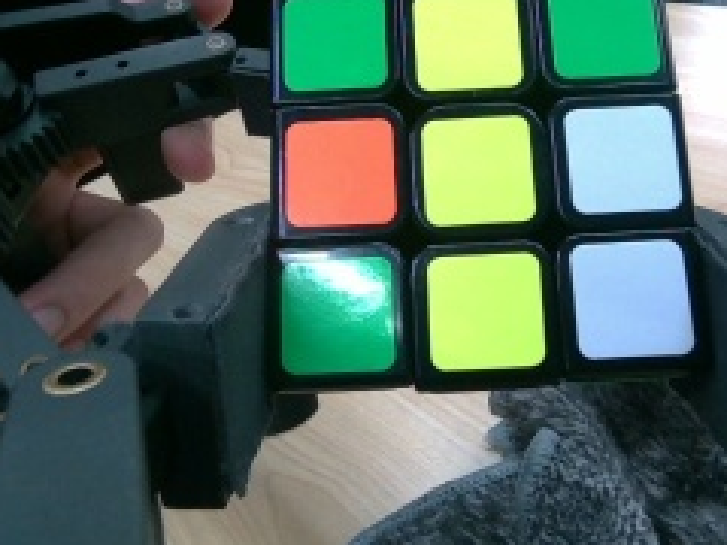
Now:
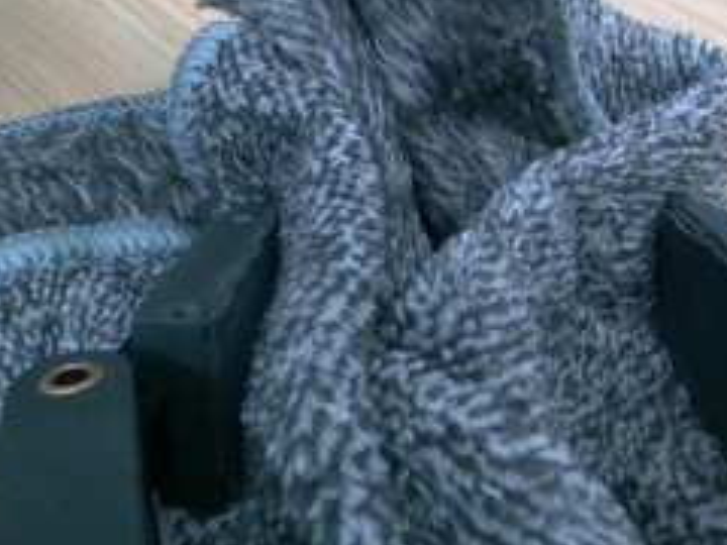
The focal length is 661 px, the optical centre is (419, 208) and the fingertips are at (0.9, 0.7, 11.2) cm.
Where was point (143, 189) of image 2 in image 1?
out of view
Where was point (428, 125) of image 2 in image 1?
[673, 509]
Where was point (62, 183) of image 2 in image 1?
out of view
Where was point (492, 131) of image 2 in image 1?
[709, 506]
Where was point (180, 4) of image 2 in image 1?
[466, 411]
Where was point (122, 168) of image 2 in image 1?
[466, 538]
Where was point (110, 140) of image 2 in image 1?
[454, 519]
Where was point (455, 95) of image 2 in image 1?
[685, 488]
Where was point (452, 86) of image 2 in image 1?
[683, 484]
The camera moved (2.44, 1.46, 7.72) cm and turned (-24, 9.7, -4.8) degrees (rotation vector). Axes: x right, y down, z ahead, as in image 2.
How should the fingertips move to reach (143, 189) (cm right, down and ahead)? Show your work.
In image 1: out of view, so can't triangulate
Depth ≈ 10.0 cm
Right of the camera = (x - centre x) * depth / focal length = (143 - 419) * 10.0 / 661 = -4.2 cm
Down from the camera = (y - centre y) * depth / focal length = (189 - 208) * 10.0 / 661 = -0.3 cm
From the fingertips = (right, down, depth) - fingertips = (-4.2, -0.3, 10.0) - (0.9, 0.7, 11.2) = (-5.1, -1.0, -1.2) cm
Between the fingers? no
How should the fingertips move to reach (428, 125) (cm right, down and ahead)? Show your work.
In image 1: (673, 509)
Lens distortion: small
With the camera's turn undone = (673, 509) rotated by (24, -9.7, 4.8) degrees = (522, 220)
Parallax in y = 220 - 125 = 95 px
Pixels from centre = 220 - 208 = 12 px
Depth = (focal length * move down - pixels from centre * move ahead) / parallax = (661 * 1.46 - 12 * 7.72) / 95 = (965.06 - 92.64) / 95 = 872.42 / 95 = 9.2 cm
Right of the camera = (x - centre x) * depth / focal length = (428 - 419) * 9.2 / 661 = 0.1 cm
Down from the camera = (y - centre y) * depth / focal length = (125 - 208) * 9.2 / 661 = -1.2 cm
From the fingertips = (right, down, depth) - fingertips = (0.1, -1.2, 9.2) - (0.9, 0.7, 11.2) = (-0.8, -1.9, -2.0) cm
Between the fingers? no
